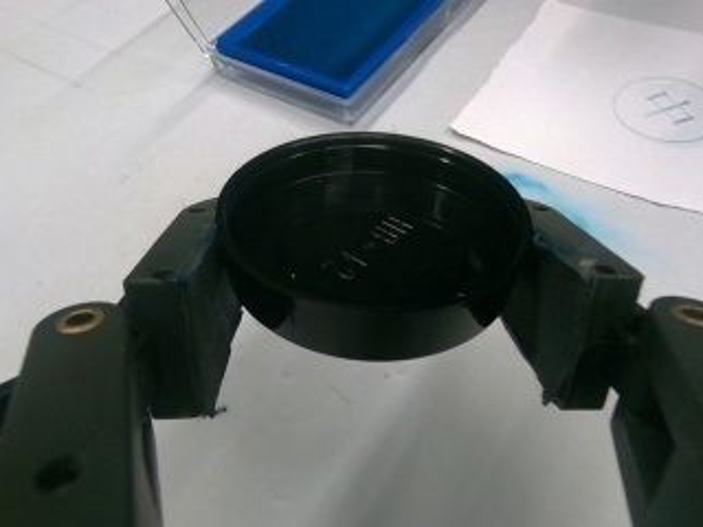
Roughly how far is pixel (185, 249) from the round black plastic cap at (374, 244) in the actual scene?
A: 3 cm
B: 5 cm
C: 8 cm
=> A: 3 cm
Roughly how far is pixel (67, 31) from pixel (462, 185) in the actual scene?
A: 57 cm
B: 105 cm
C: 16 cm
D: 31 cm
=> D: 31 cm
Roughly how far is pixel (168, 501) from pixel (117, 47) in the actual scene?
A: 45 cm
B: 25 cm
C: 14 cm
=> B: 25 cm
